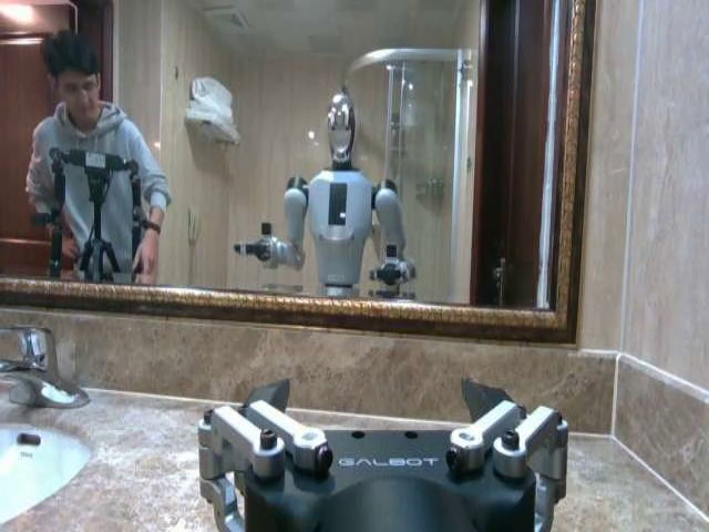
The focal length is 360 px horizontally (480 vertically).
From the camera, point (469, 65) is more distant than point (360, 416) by one hundred forty-eight centimetres.
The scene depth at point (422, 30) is two hundred sixty-six centimetres.
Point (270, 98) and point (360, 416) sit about two hundred forty-seven centimetres from each other.
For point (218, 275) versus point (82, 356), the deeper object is point (218, 275).
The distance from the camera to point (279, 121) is two hundred seventy-one centimetres.
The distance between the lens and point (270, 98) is two hundred seventy-six centimetres.
